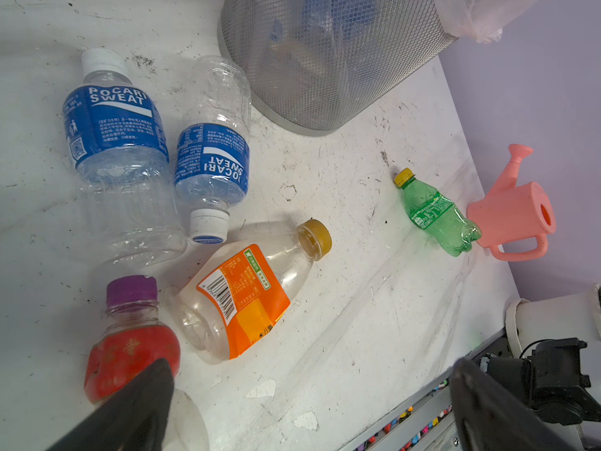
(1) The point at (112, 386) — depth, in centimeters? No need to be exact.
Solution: About 17 cm.
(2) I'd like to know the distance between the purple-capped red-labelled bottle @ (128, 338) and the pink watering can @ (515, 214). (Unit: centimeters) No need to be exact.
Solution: About 60 cm.
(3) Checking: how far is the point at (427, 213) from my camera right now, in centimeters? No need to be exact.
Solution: About 43 cm.
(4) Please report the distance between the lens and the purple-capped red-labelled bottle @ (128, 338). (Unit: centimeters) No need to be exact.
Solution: About 18 cm.
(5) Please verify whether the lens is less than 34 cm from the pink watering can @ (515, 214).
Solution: No.
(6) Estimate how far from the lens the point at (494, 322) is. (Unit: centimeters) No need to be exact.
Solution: About 51 cm.
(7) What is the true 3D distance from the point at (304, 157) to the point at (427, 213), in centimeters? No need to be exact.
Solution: About 22 cm.
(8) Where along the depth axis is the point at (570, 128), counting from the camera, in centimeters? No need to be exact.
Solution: About 56 cm.
